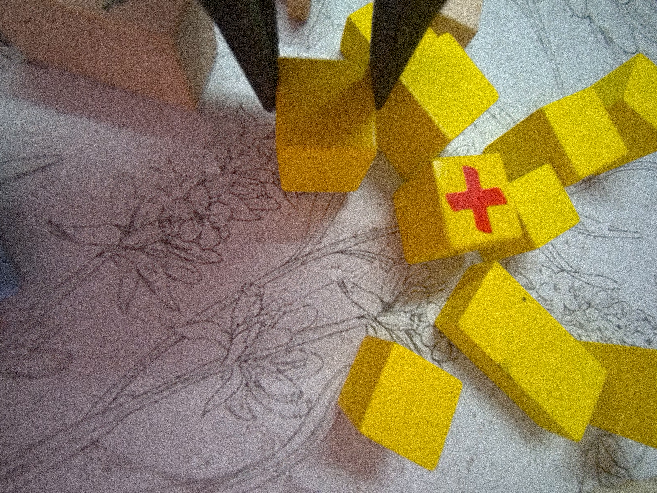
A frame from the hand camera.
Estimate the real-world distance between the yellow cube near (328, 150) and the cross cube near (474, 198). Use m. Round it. 0.05 m.
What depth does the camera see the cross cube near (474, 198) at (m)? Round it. 0.09 m.
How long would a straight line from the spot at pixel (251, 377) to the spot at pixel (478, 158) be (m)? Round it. 0.10 m.
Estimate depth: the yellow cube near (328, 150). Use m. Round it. 0.08 m.
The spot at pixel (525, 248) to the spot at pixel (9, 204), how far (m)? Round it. 0.18 m.
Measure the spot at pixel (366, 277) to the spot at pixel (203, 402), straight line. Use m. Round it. 0.07 m.
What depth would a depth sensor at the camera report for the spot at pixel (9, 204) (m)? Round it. 0.09 m.
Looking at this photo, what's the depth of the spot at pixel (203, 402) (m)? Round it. 0.09 m.
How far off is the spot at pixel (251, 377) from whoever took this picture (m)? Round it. 0.09 m.
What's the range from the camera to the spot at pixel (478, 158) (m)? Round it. 0.10 m.
